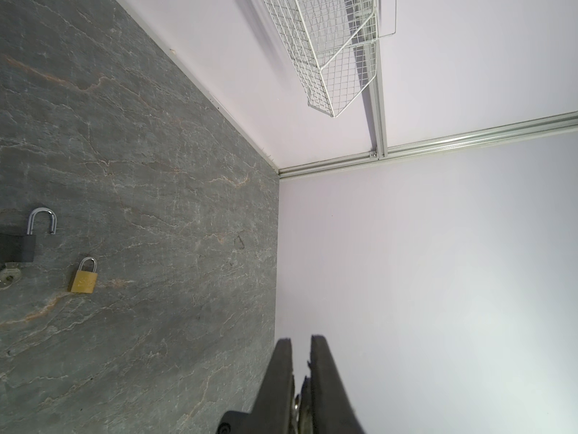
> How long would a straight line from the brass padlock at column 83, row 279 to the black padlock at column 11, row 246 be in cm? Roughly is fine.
around 8 centimetres
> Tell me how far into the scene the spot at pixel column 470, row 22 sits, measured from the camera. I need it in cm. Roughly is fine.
around 43 centimetres
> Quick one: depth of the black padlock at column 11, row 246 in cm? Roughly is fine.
around 26 centimetres
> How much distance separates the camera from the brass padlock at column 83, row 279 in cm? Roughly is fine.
around 32 centimetres
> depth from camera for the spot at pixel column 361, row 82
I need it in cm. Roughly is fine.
around 58 centimetres
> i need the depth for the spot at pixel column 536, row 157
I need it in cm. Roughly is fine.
around 68 centimetres
